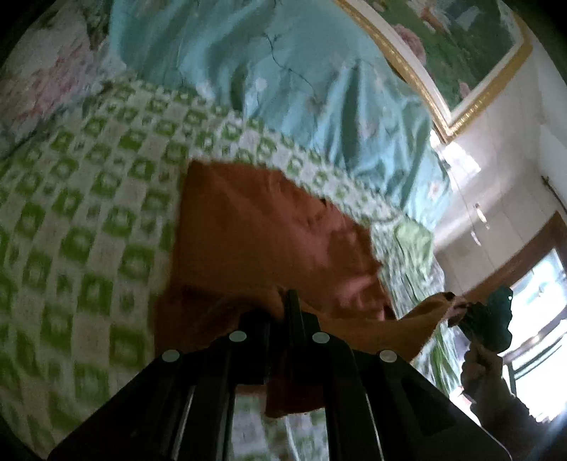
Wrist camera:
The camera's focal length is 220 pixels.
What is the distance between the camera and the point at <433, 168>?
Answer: Looks like 65.5 centimeters.
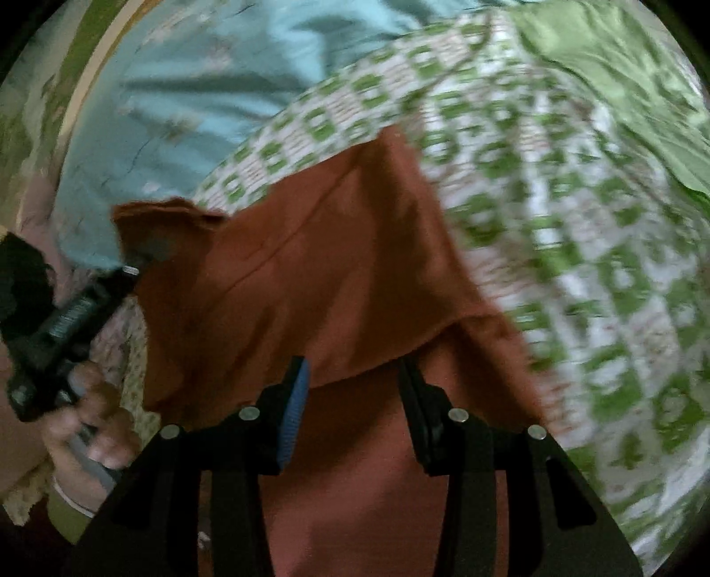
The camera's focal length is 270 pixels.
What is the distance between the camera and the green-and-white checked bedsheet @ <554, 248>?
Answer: Looks like 14.1 centimeters.
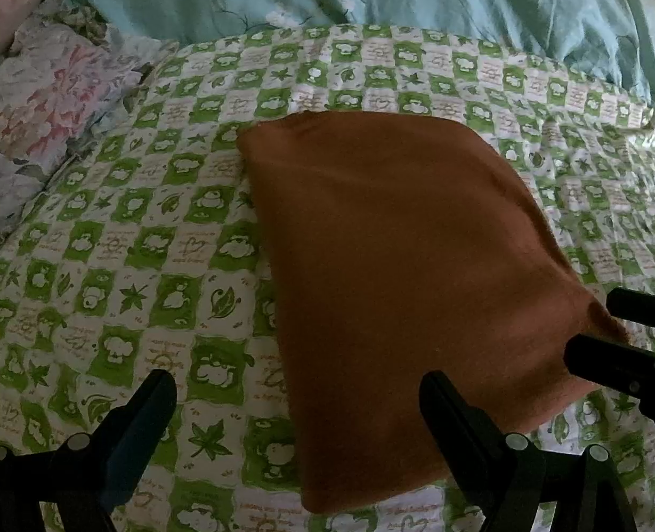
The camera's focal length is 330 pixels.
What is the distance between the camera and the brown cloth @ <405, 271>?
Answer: Looks like 18.8 centimeters.
